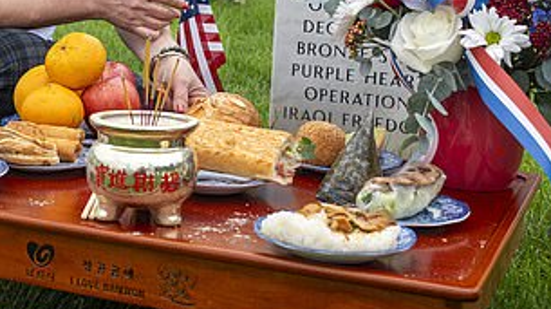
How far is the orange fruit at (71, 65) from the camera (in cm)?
240.8
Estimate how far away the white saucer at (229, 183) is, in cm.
209.8
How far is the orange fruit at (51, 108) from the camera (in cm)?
236.1
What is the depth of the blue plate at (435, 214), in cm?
196.0
